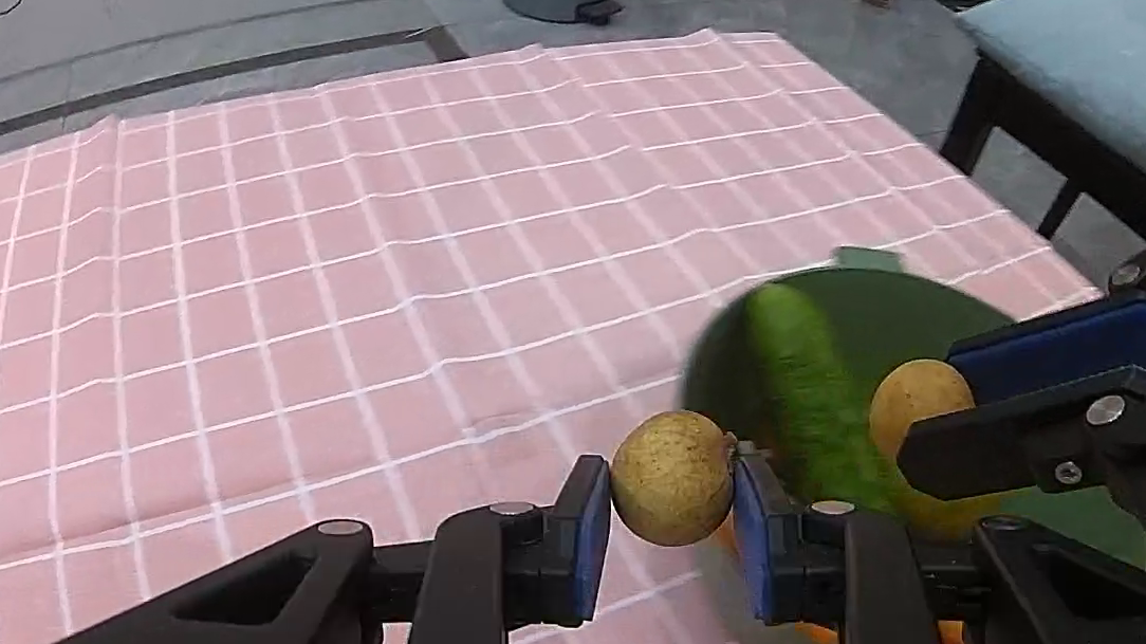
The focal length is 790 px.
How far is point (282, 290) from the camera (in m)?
0.383
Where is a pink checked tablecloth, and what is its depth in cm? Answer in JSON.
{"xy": [308, 260], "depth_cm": 40.2}
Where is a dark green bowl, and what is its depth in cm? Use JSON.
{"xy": [731, 345], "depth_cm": 31.3}
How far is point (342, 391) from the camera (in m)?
0.343
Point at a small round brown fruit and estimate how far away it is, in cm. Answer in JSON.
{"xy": [675, 477], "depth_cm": 14.8}
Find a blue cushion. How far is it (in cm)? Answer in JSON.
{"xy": [1143, 80], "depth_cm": 62.2}
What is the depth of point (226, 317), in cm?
35.9
